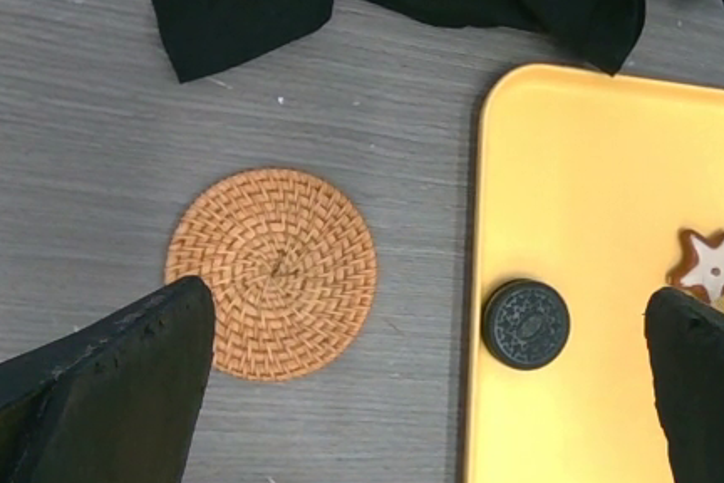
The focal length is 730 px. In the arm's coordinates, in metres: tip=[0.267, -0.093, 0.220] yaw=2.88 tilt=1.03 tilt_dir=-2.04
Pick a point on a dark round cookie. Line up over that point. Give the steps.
Dark round cookie: at (527, 322)
Spot straight below the gripper: (291, 300)
Gap right in the picture ≈ 0.116 m
Gap up in the picture ≈ -0.011 m
Picture right, in the arm's axes = (cos(yaw), sin(yaw)) = (cos(2.88), sin(2.88)) = (-0.966, 0.259)
Picture up, in the arm's axes = (-sin(yaw), cos(yaw)) = (-0.259, -0.966)
Move = gap right · picture right + gap up · picture up = 0.116 · (-0.966, 0.259) + (-0.011) · (-0.259, -0.966) = (-0.109, 0.041) m
Goal = tip + move = (0.267, -0.093) + (-0.109, 0.041) = (0.158, -0.052) m
Length of the move = √((-0.109)² + 0.041²) = 0.116 m
Lined up already (within 0.02 m)? 0.116 ≥ 0.02, so no
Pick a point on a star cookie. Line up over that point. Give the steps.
Star cookie: at (711, 264)
Spot straight below the gripper: (291, 300)
Gap right in the picture ≈ 0.229 m
Gap up in the picture ≈ 0.019 m
Picture right, in the arm's axes = (cos(yaw), sin(yaw)) = (cos(2.88), sin(2.88)) = (-0.966, 0.259)
Picture up, in the arm's axes = (-sin(yaw), cos(yaw)) = (-0.259, -0.966)
Move = gap right · picture right + gap up · picture up = 0.229 · (-0.966, 0.259) + 0.019 · (-0.259, -0.966) = (-0.226, 0.041) m
Goal = tip + move = (0.267, -0.093) + (-0.226, 0.041) = (0.041, -0.052) m
Length of the move = √((-0.226)² + 0.041²) = 0.230 m
Lined up already (within 0.02 m)? 0.230 ≥ 0.02, so no
